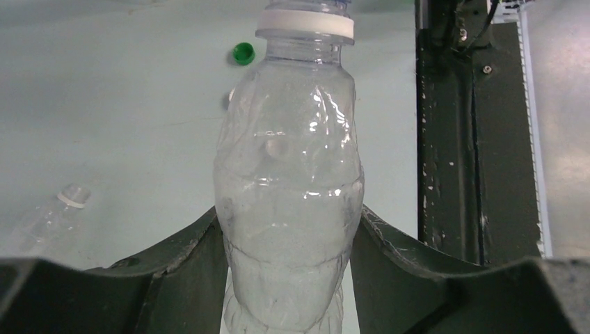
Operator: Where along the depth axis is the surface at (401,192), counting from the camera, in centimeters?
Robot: The range from the camera to the surface at (401,192) is 35.0 centimeters.
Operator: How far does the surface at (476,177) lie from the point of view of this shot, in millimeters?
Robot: The surface at (476,177) has a depth from the camera of 340 millimeters.
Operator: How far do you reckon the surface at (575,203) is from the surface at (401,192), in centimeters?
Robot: The surface at (401,192) lies at a distance from the surface at (575,203) of about 18.2 centimeters.
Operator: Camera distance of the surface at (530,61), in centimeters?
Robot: Relative to the camera, the surface at (530,61) sits at a depth of 36.7 centimeters.
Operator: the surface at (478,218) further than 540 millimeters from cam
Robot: no
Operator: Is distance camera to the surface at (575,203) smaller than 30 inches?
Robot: yes
